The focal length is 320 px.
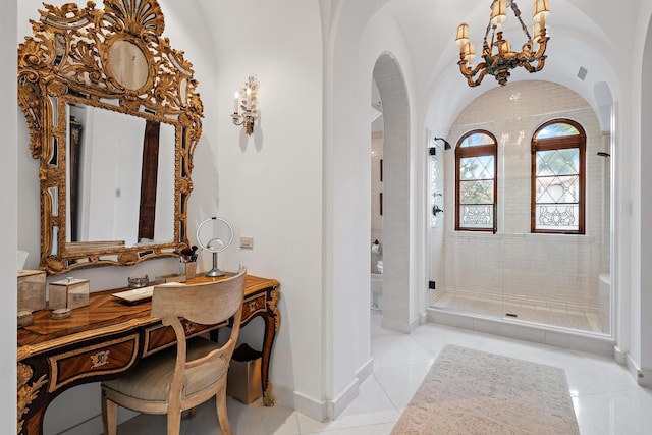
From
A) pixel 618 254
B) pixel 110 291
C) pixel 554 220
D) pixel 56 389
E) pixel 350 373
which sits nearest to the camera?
pixel 56 389

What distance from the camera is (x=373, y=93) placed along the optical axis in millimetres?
4000

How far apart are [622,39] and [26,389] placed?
4179mm

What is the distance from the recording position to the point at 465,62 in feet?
8.14

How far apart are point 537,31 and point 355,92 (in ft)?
4.12

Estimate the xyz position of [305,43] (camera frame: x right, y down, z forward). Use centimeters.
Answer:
(-13, -109, 203)

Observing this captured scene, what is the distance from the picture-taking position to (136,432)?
188 cm

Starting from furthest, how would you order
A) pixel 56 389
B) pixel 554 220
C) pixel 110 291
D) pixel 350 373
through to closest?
pixel 554 220
pixel 350 373
pixel 110 291
pixel 56 389

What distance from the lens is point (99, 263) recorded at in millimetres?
1831

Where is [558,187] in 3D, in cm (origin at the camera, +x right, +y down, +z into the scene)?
(299, -38, 416)

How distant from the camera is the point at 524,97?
4281 mm

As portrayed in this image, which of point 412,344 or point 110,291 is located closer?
point 110,291

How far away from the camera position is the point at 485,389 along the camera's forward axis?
2.35 metres

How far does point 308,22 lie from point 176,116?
1072mm

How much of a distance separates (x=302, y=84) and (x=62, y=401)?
222cm

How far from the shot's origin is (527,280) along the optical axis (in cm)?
425

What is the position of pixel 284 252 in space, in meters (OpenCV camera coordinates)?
(-0.28, 0.23, 2.17)

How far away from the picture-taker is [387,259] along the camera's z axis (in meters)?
3.51

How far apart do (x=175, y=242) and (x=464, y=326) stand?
3066mm

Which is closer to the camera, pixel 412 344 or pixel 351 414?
pixel 351 414

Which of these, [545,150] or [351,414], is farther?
[545,150]

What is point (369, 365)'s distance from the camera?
8.36 feet

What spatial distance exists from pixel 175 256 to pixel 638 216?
3403mm
